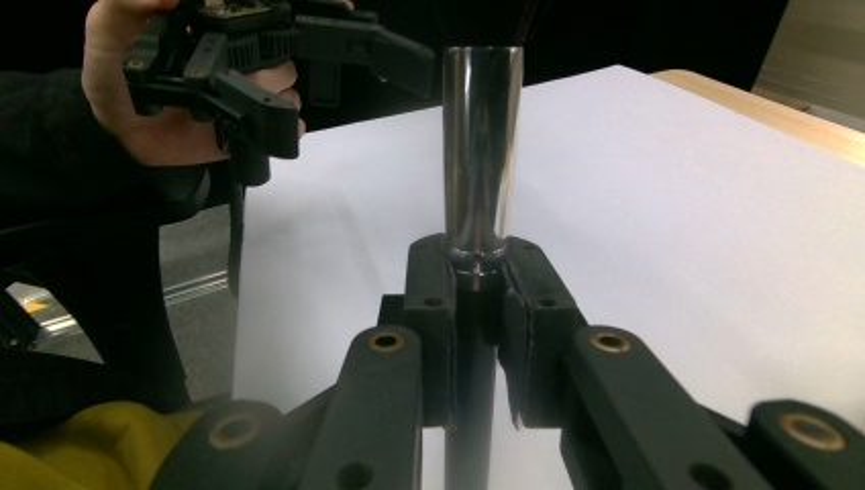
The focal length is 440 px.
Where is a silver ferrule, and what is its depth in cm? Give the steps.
Location: (482, 68)
Edges: (482, 47), (482, 286)
Size in pixels = 286 - 47 = 239 px
Physical size ≈ 4.4 cm
Depth = focal length × physical size / size in pixels = 440 × 4.4 / 239 = 8.1 cm
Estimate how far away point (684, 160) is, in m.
0.394
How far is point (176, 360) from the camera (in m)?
0.457
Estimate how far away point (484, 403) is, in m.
0.093
